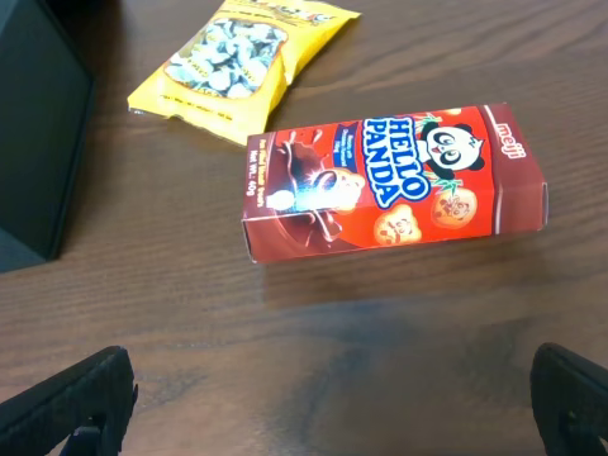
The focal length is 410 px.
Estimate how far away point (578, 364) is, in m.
0.080
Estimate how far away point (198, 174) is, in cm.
26.7
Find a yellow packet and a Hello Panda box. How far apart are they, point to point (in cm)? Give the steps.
Yellow packet: at (218, 86), depth: about 27.9 cm
Hello Panda box: at (418, 177), depth: about 19.1 cm
Offset in the image plane: about 13.7 cm
Depth offset = 27.9 - 19.1 = 8.8 cm
Distance = sqrt(offset in the image plane^2 + depth offset^2) = sqrt(13.7^2 + 8.8^2) = 16.3 cm
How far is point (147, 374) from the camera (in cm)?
19.9
